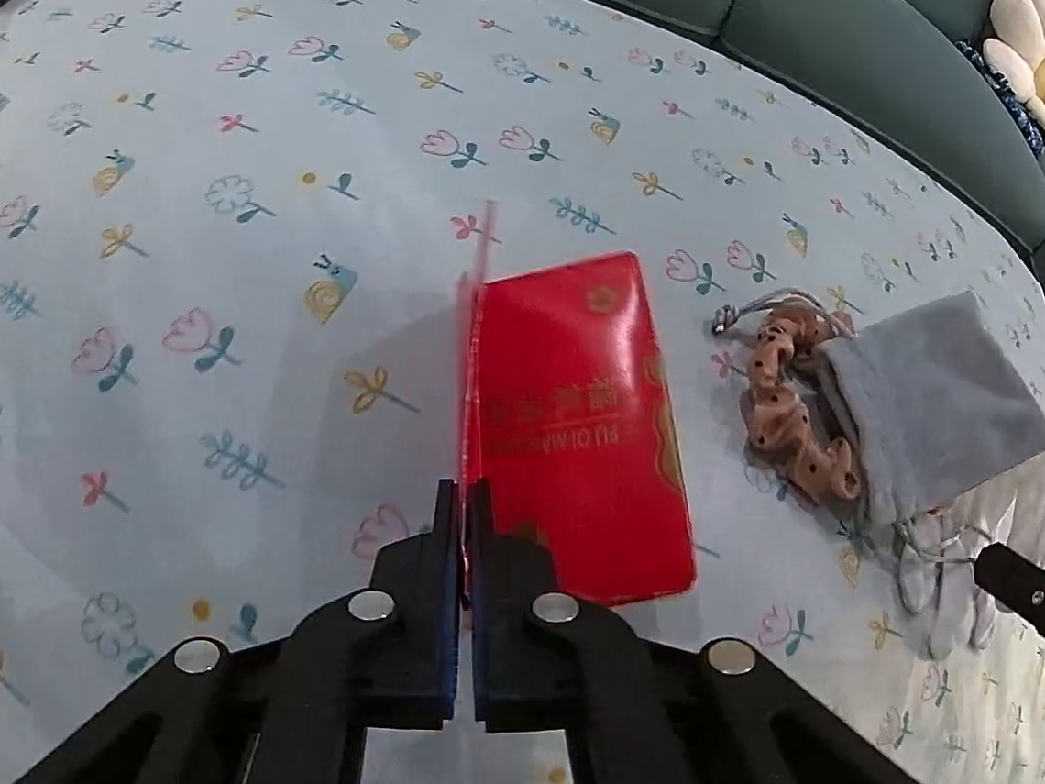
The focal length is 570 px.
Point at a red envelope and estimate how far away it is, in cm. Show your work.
Position in the image: (583, 432)
Edges: (465, 456), (673, 420)
Size in the image = sqrt((673 - 465)^2 + (456 - 420)^2) = 211 px
True size ≈ 5.0 cm
Distance from the camera = focal length * true size / size in the image = 570 * 5.0 / 211 = 13.5 cm
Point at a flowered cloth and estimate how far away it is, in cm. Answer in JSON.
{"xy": [143, 267], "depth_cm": 15.2}
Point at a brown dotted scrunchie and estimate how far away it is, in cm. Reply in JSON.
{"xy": [785, 395], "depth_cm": 15.8}
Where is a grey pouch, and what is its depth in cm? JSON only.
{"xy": [922, 395], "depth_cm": 15.3}
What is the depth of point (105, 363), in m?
0.14
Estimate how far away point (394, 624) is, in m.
0.07
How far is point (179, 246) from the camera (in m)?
0.16
